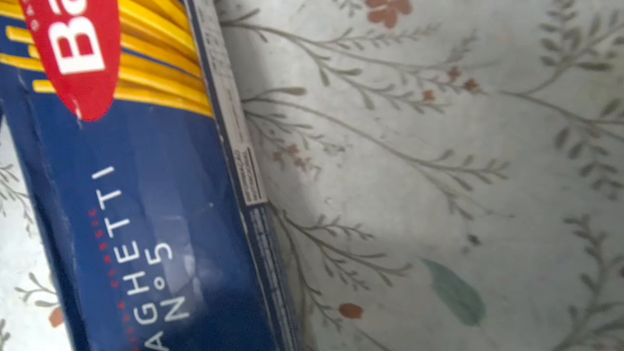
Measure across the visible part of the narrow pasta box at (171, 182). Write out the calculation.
True span ≈ 6.6 cm
Edge pixels: (38, 220), (255, 159)
Span in pixels = √((255 − 38)² + (220 − 159)²) = 225 px
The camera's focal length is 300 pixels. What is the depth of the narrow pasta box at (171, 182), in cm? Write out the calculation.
Distance = focal length × true span ÷ span in pixels = 300 × 6.6 ÷ 225 = 8.8 cm
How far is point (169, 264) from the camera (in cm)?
8.3
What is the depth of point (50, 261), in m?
0.090
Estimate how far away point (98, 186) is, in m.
0.084
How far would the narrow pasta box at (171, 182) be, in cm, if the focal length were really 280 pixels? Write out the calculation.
Distance = focal length × true span ÷ span in pixels = 280 × 6.6 ÷ 225 = 8.2 cm
